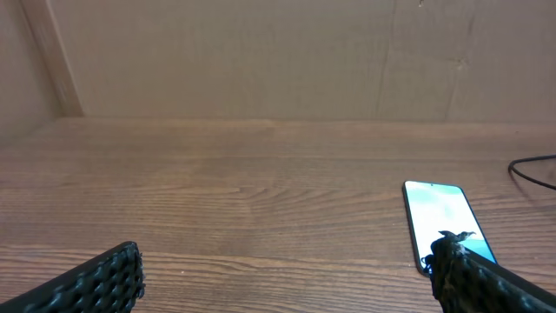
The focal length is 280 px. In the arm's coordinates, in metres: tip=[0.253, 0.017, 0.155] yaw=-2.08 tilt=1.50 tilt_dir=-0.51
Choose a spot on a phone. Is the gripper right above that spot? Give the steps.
Phone: pixel (437, 203)
Spot straight below the gripper: below the picture
Gap right in the picture ≈ 0.203 m
Gap up in the picture ≈ 0.214 m
Picture right, in the arm's axes = (cos(yaw), sin(yaw)) = (cos(-2.08), sin(-2.08)) = (-0.487, -0.873)
Picture up, in the arm's axes = (-sin(yaw), cos(yaw)) = (0.873, -0.487)
Move = gap right · picture right + gap up · picture up = 0.203 · (-0.487, -0.873) + 0.214 · (0.873, -0.487) = (0.088, -0.281) m
Goal = tip + move = (0.253, 0.017) + (0.088, -0.281) = (0.341, -0.264) m
Distance to move = √(0.088² + (-0.281)²) = 0.294 m
Lined up (within 0.02 m)? 0.294 ≥ 0.02, so no
